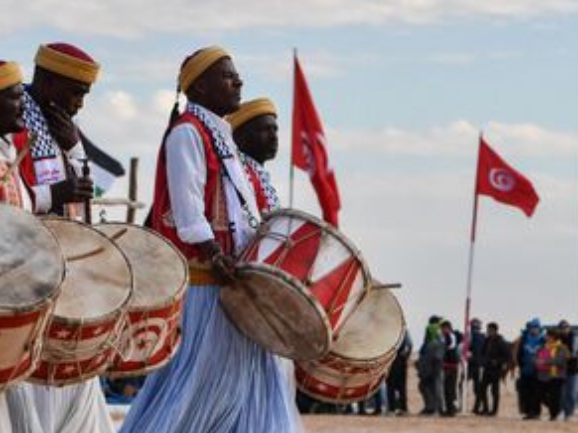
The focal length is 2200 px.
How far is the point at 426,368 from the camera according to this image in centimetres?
3347

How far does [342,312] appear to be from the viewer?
11.1 m

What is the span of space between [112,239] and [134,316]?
38 centimetres

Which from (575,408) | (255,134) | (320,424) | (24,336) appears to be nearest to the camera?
(24,336)

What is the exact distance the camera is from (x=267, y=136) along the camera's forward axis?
1222 centimetres

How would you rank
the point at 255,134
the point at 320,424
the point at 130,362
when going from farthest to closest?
the point at 320,424, the point at 255,134, the point at 130,362

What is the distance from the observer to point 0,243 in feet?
27.5

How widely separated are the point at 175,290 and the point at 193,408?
1.58m

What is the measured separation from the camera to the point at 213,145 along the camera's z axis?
37.9 feet

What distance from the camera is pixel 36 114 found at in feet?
35.2

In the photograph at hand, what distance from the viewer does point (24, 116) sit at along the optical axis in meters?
10.6

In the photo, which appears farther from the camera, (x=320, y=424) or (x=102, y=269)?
(x=320, y=424)

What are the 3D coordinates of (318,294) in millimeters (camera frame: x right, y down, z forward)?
(148, 391, 10962)

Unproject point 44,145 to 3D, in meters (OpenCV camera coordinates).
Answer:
(-1.17, -0.34, 10.50)

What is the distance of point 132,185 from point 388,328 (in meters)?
18.1

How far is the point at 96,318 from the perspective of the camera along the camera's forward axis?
904 centimetres

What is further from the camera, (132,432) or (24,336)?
(132,432)

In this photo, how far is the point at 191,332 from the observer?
11708mm

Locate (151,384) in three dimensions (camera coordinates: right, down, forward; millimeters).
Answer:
(-745, 912, 11932)

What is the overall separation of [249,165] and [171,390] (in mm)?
1287

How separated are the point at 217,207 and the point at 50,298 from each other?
11.2 ft

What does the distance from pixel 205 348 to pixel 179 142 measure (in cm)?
112

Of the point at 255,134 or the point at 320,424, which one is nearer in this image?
the point at 255,134
